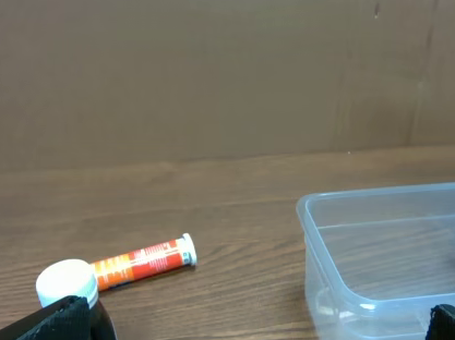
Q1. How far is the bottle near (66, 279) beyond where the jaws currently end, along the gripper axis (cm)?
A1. 8.4 cm.

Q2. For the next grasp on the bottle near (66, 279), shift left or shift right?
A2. Left.

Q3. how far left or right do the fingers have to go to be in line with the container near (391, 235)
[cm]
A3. Right: 12.7 cm.

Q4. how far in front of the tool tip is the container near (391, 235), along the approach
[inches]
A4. 8.5 in.

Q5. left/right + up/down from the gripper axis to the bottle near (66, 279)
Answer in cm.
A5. Left: 10.6 cm and down: 5.8 cm.

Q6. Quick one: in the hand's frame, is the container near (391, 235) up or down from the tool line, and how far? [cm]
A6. Down: 11.4 cm.

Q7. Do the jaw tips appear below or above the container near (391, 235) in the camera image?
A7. Below.

